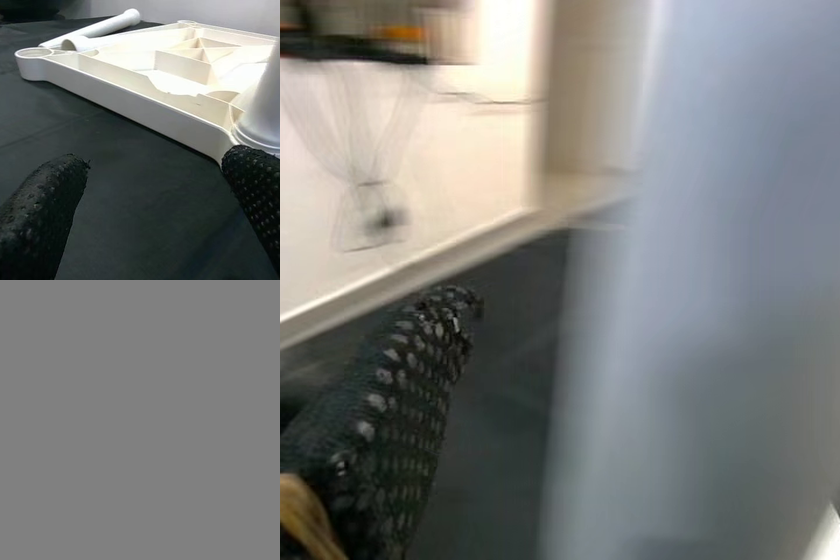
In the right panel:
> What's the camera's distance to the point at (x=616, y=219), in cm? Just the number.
5.2
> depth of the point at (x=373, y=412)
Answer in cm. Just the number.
6.2
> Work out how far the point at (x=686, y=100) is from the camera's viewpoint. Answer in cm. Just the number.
5.2
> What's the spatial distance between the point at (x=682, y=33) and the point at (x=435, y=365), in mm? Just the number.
56
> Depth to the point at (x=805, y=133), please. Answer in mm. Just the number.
51
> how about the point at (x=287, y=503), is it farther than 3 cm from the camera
yep
